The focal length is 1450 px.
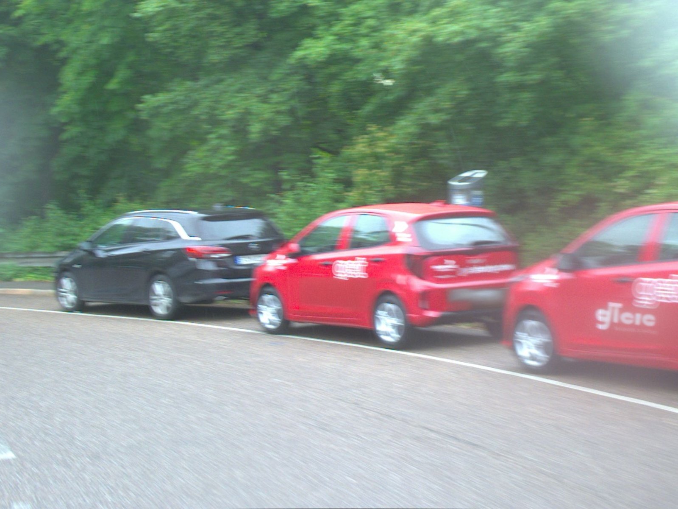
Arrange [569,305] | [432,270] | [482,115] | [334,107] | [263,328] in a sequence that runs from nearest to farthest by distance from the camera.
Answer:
[569,305] < [432,270] < [263,328] < [482,115] < [334,107]

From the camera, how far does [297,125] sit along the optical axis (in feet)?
82.7

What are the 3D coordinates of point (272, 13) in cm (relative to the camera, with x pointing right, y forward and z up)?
(-113, 2461, 406)

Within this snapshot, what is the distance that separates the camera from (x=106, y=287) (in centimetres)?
2093

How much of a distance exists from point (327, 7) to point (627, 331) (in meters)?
13.4

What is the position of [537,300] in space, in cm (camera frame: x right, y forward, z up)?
(172, 1255, -40)

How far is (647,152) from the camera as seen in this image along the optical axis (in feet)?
60.3

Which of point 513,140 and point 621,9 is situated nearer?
point 621,9

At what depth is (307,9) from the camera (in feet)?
78.6

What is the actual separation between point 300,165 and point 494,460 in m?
16.8

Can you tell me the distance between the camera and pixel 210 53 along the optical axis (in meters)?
26.0

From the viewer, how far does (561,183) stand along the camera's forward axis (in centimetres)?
2022

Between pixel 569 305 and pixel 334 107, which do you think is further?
pixel 334 107

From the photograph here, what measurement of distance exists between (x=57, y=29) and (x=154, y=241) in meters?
10.2

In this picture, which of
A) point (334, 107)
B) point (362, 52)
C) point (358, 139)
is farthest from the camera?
point (358, 139)

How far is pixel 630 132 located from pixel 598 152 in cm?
49

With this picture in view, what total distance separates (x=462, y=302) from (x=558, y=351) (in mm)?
2326

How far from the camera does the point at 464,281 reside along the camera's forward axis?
14.9m

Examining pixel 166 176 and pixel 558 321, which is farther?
pixel 166 176

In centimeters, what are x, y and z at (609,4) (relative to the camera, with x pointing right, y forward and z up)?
(342, 1827, 313)

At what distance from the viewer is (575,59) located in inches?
881

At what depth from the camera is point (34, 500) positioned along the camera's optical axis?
8059mm

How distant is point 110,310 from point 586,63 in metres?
8.10
